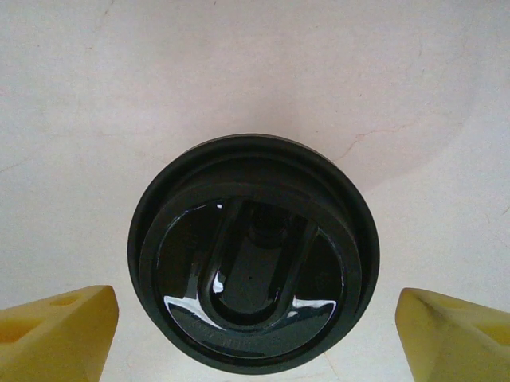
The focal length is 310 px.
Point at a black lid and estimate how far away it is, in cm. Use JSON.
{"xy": [253, 246], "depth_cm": 9.4}
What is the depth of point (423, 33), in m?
0.171
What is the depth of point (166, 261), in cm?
9.9
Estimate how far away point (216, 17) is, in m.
0.176
